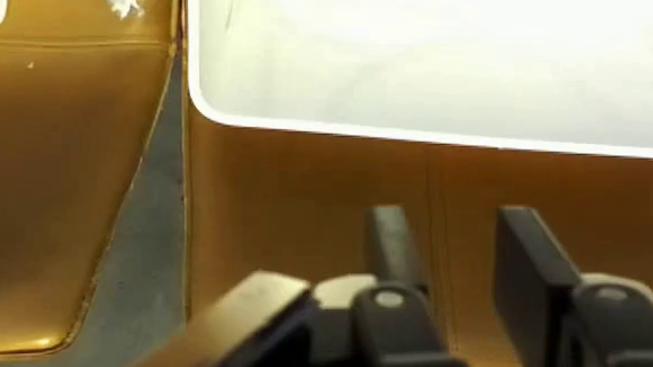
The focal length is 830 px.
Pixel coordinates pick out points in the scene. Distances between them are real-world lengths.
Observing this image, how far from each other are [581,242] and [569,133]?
0.314 ft

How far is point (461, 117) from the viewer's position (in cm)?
54.2

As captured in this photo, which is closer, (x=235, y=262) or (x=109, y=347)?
(x=235, y=262)

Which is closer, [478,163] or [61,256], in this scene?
[61,256]

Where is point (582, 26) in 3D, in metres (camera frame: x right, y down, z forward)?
(0.194, -0.120, 0.635)

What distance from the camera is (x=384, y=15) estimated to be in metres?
0.623

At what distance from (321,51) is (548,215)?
8.02 inches

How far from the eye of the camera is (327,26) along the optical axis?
0.611 m

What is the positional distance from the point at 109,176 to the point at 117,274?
0.174 meters

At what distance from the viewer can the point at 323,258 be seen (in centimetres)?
56.8

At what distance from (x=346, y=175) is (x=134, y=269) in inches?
8.86

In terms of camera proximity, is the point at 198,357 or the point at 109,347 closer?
the point at 198,357

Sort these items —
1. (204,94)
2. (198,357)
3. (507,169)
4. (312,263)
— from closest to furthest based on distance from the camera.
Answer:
(198,357), (204,94), (312,263), (507,169)

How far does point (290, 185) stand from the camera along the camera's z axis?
0.602 meters

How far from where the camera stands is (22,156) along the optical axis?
22.93 inches

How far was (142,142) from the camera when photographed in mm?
585

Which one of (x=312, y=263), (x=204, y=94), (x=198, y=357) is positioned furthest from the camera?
(x=312, y=263)

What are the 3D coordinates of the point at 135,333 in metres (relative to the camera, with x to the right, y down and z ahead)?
(-0.155, 0.121, 0.668)

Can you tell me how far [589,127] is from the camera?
548mm

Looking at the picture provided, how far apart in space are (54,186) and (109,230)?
0.189 feet

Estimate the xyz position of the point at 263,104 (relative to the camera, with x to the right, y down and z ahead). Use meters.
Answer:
(-0.040, -0.050, 0.524)

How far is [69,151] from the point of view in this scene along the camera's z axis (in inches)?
22.96

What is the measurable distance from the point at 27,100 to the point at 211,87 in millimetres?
188
